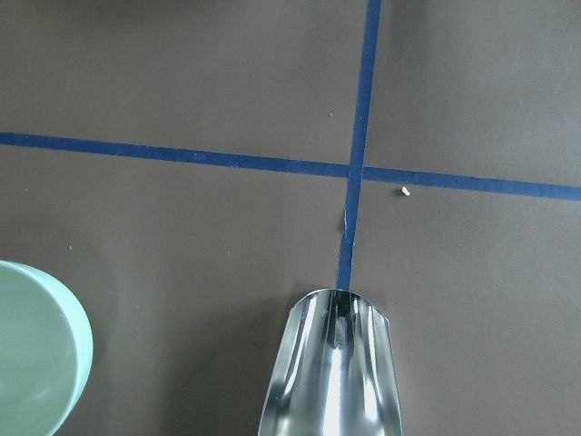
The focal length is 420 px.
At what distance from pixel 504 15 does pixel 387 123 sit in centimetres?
11.7

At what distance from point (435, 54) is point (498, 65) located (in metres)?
0.05

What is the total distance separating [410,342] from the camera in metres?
0.32

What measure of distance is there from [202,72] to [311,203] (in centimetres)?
13.2

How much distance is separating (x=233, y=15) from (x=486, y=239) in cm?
25.4

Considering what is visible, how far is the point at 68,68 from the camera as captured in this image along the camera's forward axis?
33.0 cm

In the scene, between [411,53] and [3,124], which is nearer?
[411,53]

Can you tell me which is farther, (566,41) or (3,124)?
(3,124)

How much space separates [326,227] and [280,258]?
0.04 meters

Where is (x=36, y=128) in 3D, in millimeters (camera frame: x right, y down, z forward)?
(-202, -70, 332)

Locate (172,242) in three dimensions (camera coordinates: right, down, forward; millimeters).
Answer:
(-92, 20, 326)

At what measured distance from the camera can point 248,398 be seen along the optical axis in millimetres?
322

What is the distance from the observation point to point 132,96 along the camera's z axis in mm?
327

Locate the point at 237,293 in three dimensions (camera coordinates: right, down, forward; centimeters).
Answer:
(-4.2, 5.9, 32.3)

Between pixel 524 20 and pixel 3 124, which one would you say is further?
pixel 3 124

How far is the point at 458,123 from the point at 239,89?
16.7 centimetres

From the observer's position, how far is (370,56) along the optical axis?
31.5cm

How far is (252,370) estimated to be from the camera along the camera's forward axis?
0.32m

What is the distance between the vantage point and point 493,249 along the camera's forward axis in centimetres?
31.1

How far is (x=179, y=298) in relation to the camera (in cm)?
32.6

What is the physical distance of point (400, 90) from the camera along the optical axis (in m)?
0.31
